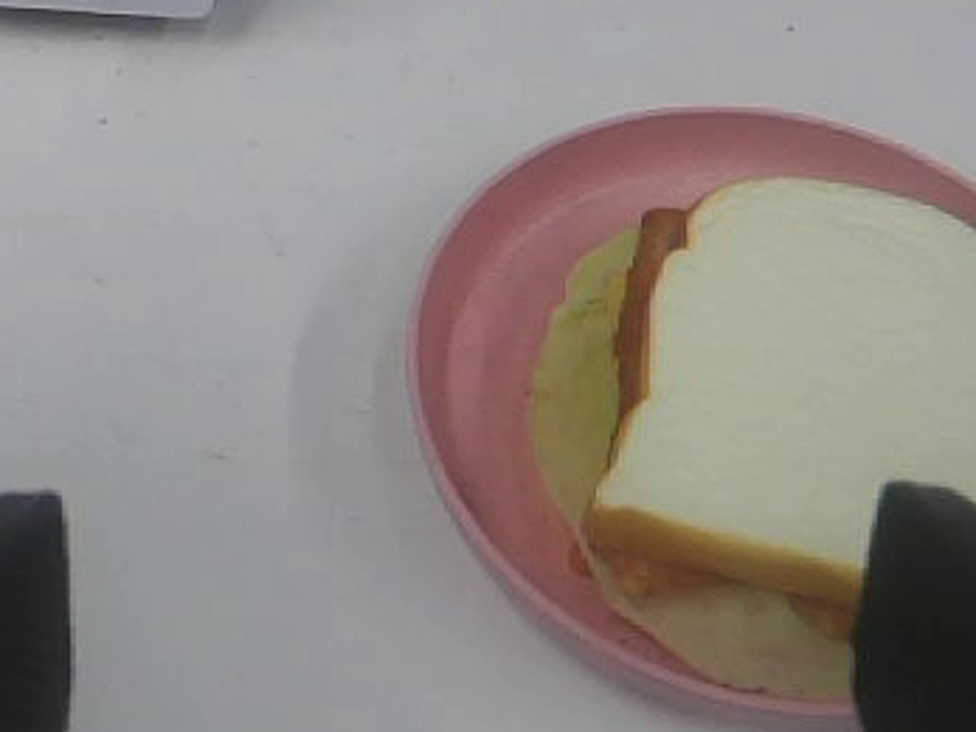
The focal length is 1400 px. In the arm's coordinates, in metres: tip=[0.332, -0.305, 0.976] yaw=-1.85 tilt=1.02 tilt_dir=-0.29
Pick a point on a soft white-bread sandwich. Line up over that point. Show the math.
Soft white-bread sandwich: at (803, 389)
Going straight down, the gripper lands: below the picture
Gap right in the picture: about 0.100 m
Gap up in the picture: about 0.147 m
Picture right, in the arm's axes = (cos(yaw), sin(yaw)) = (cos(-1.85), sin(-1.85)) = (-0.276, -0.961)
Picture up, in the arm's axes = (-sin(yaw), cos(yaw)) = (0.961, -0.276)
Move = gap right * picture right + gap up * picture up = 0.100 * (-0.276, -0.961) + 0.147 * (0.961, -0.276) = (0.114, -0.137) m
Goal = tip + move = (0.332, -0.305) + (0.114, -0.137) = (0.446, -0.442) m
Distance to move = sqrt(0.114^2 + (-0.137)^2) = 0.178 m
Lined up already (within 0.02 m)? 0.178 >= 0.02, so no
